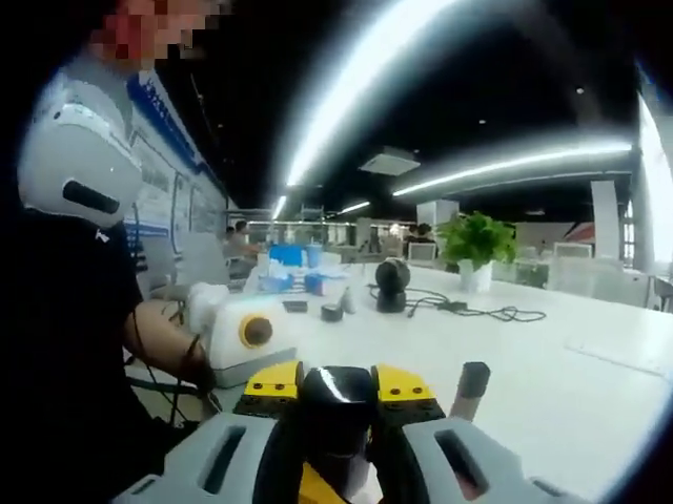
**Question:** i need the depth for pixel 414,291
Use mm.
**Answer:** Approx. 805 millimetres

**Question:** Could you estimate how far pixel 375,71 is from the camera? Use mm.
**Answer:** Approx. 1647 millimetres

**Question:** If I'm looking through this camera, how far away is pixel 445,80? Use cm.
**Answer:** Approx. 159.5 centimetres

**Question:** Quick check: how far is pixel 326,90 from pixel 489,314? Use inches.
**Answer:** Approx. 101.6 inches

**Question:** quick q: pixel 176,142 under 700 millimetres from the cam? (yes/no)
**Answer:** No

